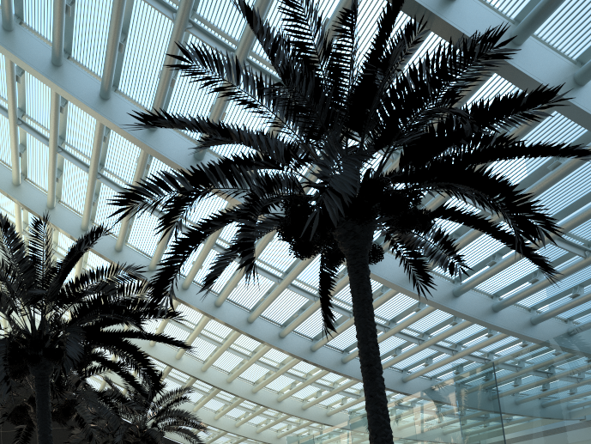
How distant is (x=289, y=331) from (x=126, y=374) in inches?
265

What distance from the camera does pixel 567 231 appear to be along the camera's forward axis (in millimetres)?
12287

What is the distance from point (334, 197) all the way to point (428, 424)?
3.80 meters

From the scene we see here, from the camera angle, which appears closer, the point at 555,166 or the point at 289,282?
the point at 555,166

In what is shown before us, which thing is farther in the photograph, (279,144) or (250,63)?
(250,63)

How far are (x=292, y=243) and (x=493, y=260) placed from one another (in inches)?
263

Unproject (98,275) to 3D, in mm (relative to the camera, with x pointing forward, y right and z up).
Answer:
(13154, -3398, -919)

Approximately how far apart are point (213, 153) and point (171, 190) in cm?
689

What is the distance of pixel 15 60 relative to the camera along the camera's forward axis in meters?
14.3

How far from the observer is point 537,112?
28.7ft

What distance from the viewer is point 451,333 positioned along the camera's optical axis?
17.0 m

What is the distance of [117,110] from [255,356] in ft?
33.1

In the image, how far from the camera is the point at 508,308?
15.6 m

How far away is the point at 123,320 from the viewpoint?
12707 millimetres

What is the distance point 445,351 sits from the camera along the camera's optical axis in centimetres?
1836

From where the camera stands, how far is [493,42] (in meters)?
7.23

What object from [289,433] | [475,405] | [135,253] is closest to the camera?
[475,405]

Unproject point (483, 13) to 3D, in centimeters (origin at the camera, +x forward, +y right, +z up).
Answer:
(961, 224, 240)

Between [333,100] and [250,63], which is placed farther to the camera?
[250,63]

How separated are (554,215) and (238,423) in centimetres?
2083

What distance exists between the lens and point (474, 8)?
9.60 metres

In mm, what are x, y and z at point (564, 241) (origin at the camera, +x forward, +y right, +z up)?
(12911, 4604, -323)

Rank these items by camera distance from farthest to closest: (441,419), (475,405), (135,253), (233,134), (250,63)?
(135,253) > (250,63) > (441,419) > (233,134) > (475,405)
